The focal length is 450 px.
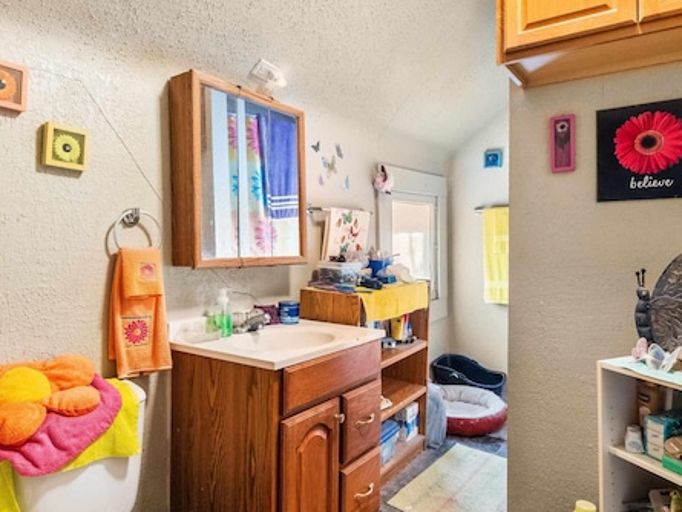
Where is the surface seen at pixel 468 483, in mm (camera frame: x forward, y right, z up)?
(2270, 660, -1172)

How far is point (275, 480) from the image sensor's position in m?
1.45

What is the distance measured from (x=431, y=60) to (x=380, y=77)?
300 mm

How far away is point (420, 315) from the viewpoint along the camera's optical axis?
9.17 ft

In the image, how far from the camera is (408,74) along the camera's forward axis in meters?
2.39

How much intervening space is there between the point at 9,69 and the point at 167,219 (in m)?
0.62

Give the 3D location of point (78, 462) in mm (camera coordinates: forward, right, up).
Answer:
(1208, -661, -525)

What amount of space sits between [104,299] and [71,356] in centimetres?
24

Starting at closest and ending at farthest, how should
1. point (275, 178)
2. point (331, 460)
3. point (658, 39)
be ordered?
point (658, 39), point (331, 460), point (275, 178)

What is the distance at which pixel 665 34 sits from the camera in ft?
4.26

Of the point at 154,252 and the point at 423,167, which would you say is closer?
the point at 154,252

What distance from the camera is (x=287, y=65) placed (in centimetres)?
194

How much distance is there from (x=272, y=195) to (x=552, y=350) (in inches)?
52.2

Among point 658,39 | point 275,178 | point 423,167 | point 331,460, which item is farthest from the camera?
point 423,167

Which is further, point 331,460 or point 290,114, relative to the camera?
point 290,114

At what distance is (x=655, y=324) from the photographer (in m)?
1.23

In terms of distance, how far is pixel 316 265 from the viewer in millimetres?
2394

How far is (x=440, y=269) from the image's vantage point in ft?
11.7

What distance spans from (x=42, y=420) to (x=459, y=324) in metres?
3.08

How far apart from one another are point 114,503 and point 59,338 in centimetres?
52

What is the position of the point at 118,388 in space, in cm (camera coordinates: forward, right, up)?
(137, -64, -39)

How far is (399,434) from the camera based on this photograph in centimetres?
256

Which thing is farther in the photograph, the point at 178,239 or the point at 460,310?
the point at 460,310
